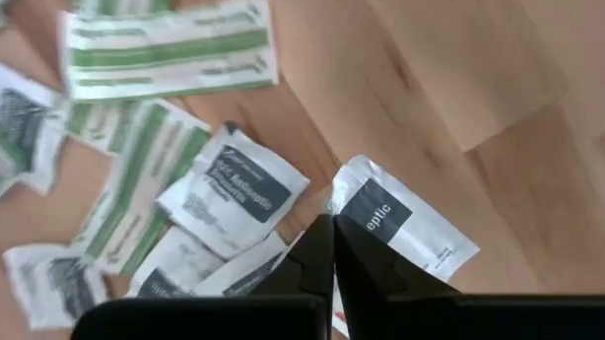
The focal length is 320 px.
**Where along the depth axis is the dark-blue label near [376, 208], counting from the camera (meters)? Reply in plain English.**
Measured from the camera, the dark-blue label near [376, 208] is 0.136 m away.

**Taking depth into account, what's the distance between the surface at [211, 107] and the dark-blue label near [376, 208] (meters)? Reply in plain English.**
From the surface at [211, 107] to the dark-blue label near [376, 208] it is 0.082 m.

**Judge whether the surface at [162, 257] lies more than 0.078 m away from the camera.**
yes

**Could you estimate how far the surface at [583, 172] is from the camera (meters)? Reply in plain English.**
The distance from the camera to the surface at [583, 172] comes out to 0.121 m.

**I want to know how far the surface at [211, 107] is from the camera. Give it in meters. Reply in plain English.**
The camera sees the surface at [211, 107] at a depth of 0.137 m.

